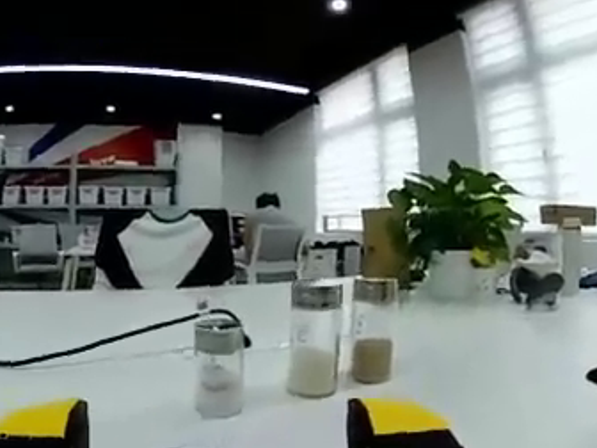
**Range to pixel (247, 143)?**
570.1 cm

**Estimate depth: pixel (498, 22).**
226.0 cm

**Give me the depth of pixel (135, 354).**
46.1 cm

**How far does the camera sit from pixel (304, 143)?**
481.8 cm

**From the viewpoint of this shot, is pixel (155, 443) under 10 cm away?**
no

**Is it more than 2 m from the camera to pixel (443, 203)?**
no

